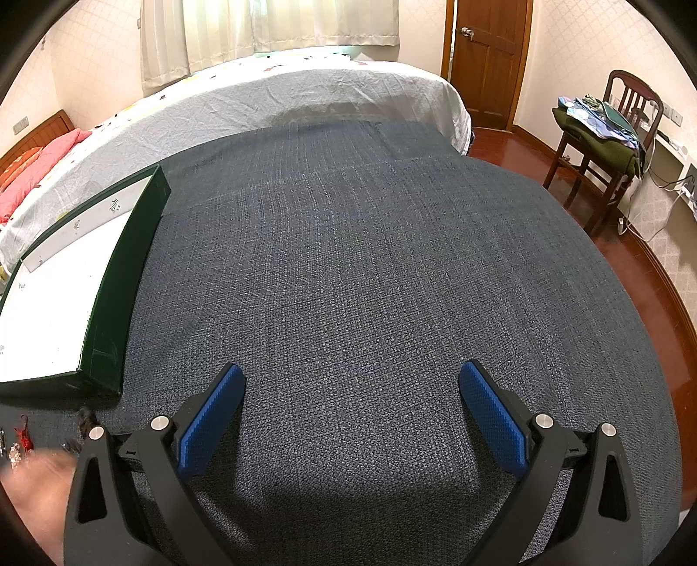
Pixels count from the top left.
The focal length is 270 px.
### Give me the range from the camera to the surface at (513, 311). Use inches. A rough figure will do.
5 in

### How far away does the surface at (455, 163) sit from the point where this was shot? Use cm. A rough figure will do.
23 cm

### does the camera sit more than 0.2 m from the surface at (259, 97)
yes

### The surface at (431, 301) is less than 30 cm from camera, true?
yes

